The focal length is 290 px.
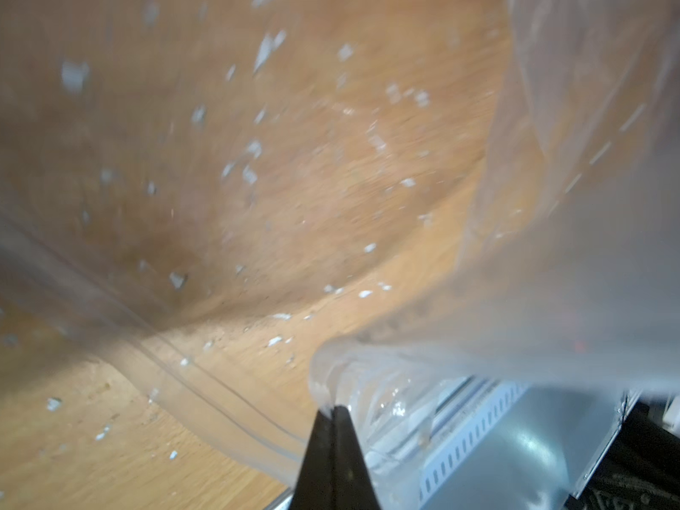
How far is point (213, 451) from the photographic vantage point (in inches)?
6.18

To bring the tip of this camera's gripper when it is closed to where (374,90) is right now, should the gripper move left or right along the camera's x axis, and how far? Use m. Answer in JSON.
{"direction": "right", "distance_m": 0.025}

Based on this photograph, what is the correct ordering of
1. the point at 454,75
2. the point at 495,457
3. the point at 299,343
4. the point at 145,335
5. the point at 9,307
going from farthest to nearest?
the point at 495,457 > the point at 454,75 > the point at 299,343 > the point at 145,335 > the point at 9,307

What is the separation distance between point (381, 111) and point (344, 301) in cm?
11.2

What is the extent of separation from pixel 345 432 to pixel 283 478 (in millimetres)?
149

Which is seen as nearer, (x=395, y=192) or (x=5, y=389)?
(x=5, y=389)

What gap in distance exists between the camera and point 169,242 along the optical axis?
12.2 cm

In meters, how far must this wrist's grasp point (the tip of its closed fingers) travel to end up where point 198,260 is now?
0.086

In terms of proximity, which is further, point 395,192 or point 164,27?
point 395,192

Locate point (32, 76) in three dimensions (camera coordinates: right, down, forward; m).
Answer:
(-0.103, -0.056, 0.089)

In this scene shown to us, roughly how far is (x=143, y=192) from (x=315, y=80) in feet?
0.318

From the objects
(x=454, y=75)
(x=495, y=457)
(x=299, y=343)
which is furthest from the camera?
(x=495, y=457)

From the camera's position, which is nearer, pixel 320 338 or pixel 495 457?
pixel 320 338

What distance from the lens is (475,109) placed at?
0.223 metres

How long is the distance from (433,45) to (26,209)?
8.80 inches

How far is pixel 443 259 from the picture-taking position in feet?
0.782

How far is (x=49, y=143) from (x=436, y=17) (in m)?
0.212

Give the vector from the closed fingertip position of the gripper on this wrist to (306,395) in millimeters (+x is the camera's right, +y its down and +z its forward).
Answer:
(-17, 35, 91)

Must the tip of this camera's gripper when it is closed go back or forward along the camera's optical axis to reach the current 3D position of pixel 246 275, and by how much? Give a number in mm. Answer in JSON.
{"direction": "forward", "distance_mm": 51}

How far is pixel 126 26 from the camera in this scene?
10.1cm

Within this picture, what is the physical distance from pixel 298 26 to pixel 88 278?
14.0 cm

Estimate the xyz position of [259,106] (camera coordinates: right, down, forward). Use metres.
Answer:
(-0.038, -0.065, 0.133)

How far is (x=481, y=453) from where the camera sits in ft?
1.100

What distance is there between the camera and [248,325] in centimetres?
15.2

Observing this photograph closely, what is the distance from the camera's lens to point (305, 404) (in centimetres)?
18.6

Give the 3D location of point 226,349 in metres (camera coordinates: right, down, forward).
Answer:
(-0.060, 0.047, 0.147)

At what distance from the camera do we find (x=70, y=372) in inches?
4.40
